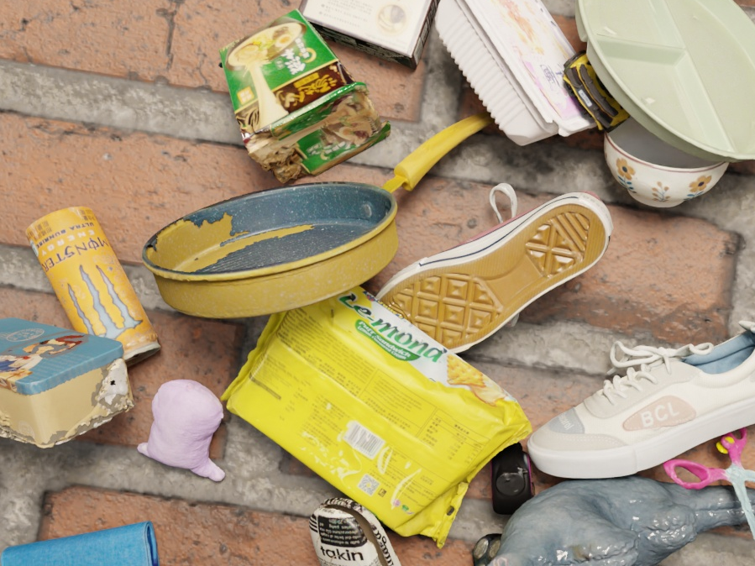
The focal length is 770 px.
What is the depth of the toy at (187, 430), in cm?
68.3
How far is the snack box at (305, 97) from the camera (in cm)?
68.3
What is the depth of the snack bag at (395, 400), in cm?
66.8
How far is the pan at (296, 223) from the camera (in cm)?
65.1
